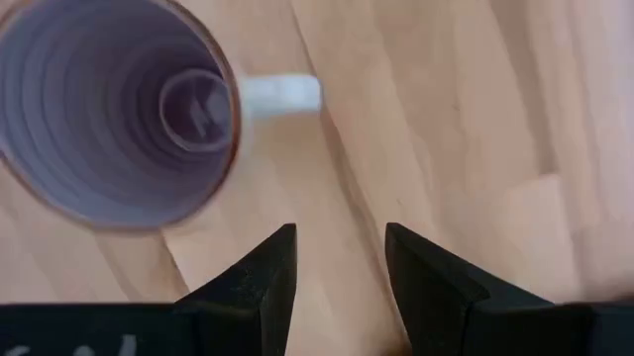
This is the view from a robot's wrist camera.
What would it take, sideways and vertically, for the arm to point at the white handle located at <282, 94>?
31 millimetres left, then 35 millimetres up
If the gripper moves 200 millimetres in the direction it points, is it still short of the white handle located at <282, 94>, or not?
no
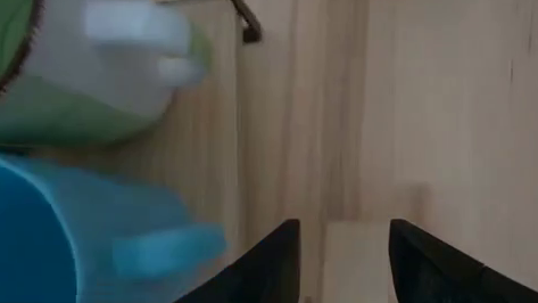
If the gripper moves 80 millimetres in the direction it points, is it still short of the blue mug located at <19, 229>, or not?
no
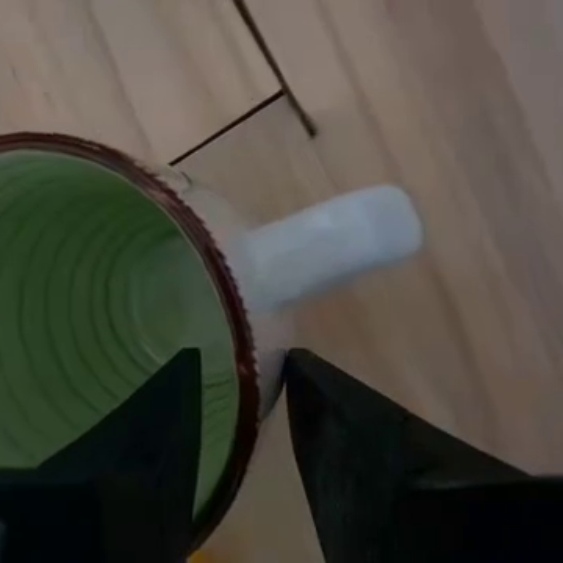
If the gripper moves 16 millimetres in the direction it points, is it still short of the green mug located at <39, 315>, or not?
yes
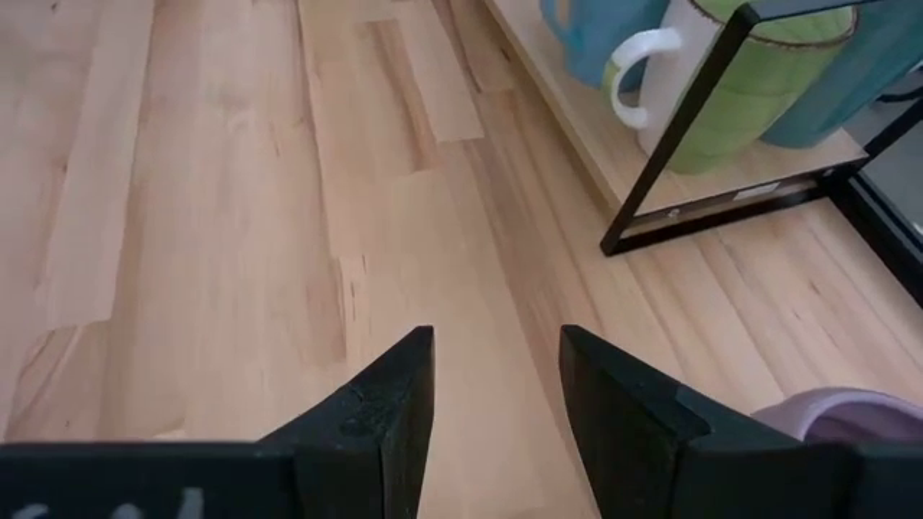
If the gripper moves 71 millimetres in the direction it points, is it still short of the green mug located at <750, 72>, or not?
yes
